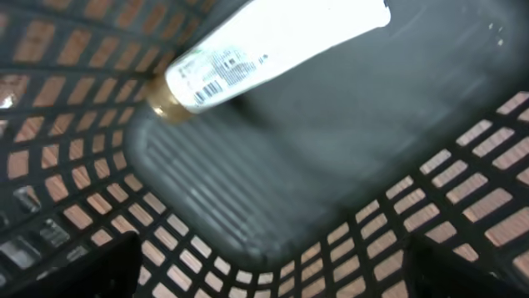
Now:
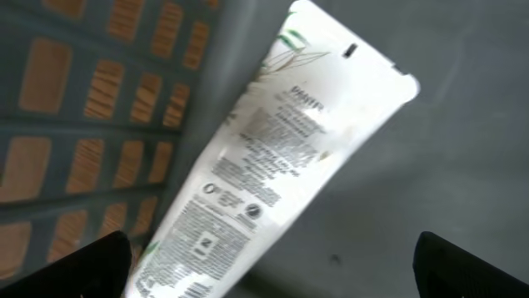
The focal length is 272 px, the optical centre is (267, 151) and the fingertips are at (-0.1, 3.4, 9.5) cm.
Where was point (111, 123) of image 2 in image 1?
out of view
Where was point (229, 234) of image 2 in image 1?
[247, 62]
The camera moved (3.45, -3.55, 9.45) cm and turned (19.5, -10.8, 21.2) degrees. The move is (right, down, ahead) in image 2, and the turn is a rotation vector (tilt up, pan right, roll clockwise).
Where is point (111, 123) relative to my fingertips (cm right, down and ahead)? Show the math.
Same point in image 1: out of view, so can't triangulate
Depth by eye ~ 13.1 cm
Right of the camera = (x - centre x) * depth / focal length = (111 - 267) * 13.1 / 272 = -7.5 cm
Down from the camera = (y - centre y) * depth / focal length = (123 - 151) * 13.1 / 272 = -1.3 cm
Offset = (right, down, depth) - fingertips = (-7.5, -1.3, 13.1) - (-0.1, 3.4, 9.5) = (-7.4, -4.7, 3.6) cm
Between the fingers? no
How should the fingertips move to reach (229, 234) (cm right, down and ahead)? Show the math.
Same point in image 1: (247, 62)
Lens distortion: small
Corrected for the turn = (247, 62) rotated by (-19.5, 10.8, -21.2) degrees = (285, 159)
Shift in y = 159 - 234 = -75 px
Pixels from centre = 159 - 151 = 8 px
Depth = (focal length * move down - pixels from centre * move ahead) / shift = (272 * (-3.55) - 8 * 9.45) / (-75) = (-965.6 - 75.6) / (-75) = -1041.2 / (-75) = 13.9 cm
Right of the camera = (x - centre x) * depth / focal length = (229 - 267) * 13.9 / 272 = -1.9 cm
Down from the camera = (y - centre y) * depth / focal length = (234 - 151) * 13.9 / 272 = 4.2 cm
Offset = (right, down, depth) - fingertips = (-1.9, 4.2, 13.9) - (-0.1, 3.4, 9.5) = (-1.8, 0.8, 4.4) cm
Between the fingers? no
